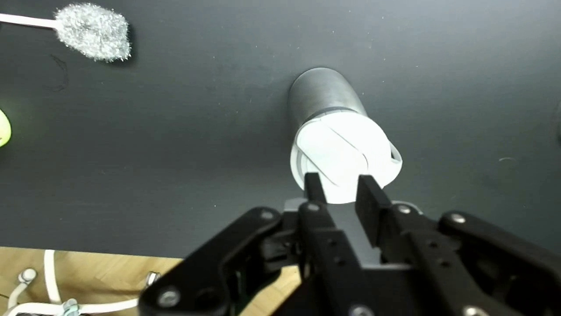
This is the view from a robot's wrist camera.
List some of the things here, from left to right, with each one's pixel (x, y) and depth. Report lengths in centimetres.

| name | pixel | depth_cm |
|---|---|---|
| yellow-green round object | [5, 127] | 52.1 |
| silver tinsel brush | [99, 33] | 41.9 |

